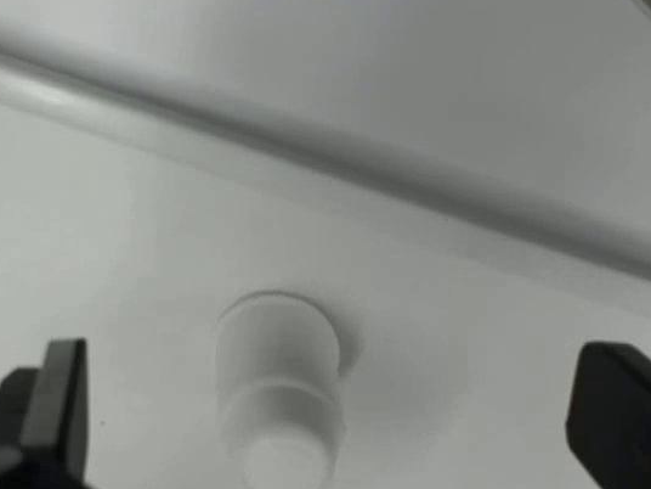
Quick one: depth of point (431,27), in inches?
11.2 inches.

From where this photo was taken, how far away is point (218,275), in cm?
31.0 centimetres.

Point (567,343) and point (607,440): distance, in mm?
179 millimetres.

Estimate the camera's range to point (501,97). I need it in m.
0.296 metres.

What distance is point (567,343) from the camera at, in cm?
33.1 centimetres.

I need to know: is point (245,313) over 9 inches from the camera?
Yep.

